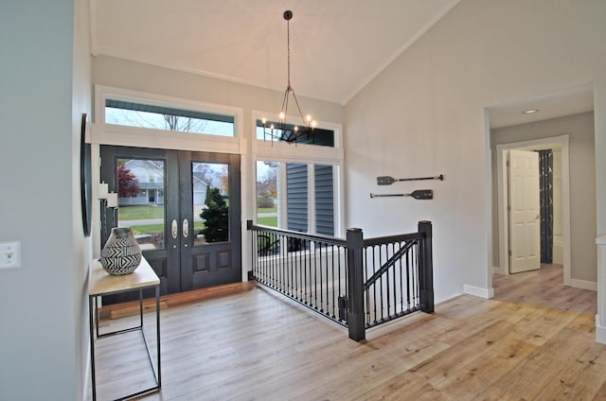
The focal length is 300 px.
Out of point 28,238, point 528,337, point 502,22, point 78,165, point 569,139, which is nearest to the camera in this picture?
point 28,238

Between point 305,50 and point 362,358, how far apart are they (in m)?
4.18

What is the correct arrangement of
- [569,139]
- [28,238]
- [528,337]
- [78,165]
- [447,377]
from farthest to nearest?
[569,139]
[528,337]
[447,377]
[78,165]
[28,238]

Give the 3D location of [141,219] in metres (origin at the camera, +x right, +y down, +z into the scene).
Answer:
(-2.22, 0.27, 4.18)

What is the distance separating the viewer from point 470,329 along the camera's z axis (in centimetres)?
306

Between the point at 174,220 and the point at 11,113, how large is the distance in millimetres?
3140

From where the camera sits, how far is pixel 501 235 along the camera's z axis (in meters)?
5.38

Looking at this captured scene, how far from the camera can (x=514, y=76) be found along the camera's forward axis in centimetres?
375

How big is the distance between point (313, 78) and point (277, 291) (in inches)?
143

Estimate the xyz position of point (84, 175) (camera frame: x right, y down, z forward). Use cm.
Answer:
(-140, -16, 195)

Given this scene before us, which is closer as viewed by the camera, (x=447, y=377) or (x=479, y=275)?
(x=447, y=377)

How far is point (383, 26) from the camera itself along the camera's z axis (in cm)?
441

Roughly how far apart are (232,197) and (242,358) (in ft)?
9.03

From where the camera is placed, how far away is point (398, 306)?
207 inches

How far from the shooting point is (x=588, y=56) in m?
3.21

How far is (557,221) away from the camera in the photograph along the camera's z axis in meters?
6.04

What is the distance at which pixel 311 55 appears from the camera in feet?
15.5

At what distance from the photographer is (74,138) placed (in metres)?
1.58

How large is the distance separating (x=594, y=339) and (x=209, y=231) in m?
4.62

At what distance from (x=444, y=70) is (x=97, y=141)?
485 cm

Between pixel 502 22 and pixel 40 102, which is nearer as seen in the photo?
pixel 40 102

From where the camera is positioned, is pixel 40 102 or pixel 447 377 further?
pixel 447 377

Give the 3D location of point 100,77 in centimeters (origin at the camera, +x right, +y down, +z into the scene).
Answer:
(-261, -159, 391)
